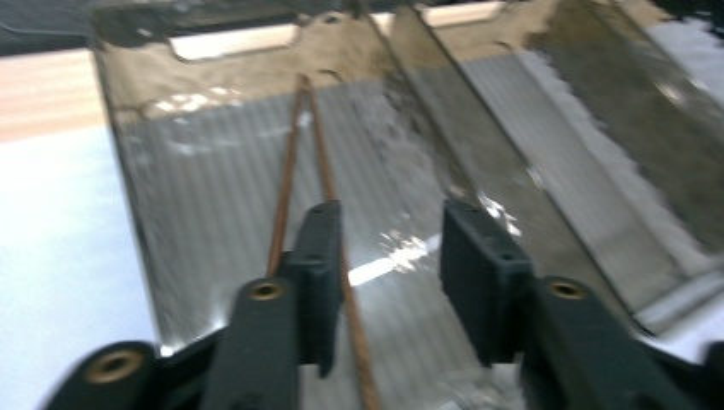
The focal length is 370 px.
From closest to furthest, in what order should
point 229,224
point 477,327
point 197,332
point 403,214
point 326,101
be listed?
point 477,327
point 197,332
point 229,224
point 403,214
point 326,101

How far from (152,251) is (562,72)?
359 mm

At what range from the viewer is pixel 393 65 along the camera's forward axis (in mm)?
223

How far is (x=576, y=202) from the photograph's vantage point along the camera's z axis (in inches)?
11.58

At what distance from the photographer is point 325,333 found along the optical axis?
0.08m

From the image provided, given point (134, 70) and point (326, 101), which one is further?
point (326, 101)

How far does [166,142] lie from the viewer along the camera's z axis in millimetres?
245

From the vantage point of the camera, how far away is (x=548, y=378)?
6.2cm

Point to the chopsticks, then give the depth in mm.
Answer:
(330, 183), 253 mm

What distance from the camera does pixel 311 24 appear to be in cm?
25.9

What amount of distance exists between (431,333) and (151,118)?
0.23 meters

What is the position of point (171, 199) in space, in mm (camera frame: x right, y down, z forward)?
(-118, -4, 228)

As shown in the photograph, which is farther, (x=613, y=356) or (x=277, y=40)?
(x=277, y=40)

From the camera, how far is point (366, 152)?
0.900ft

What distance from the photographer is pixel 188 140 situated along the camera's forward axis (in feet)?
0.81

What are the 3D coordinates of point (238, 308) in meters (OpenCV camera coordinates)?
(-0.021, 0.018, 0.063)

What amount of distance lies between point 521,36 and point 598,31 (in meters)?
0.07

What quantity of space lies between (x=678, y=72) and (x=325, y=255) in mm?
336
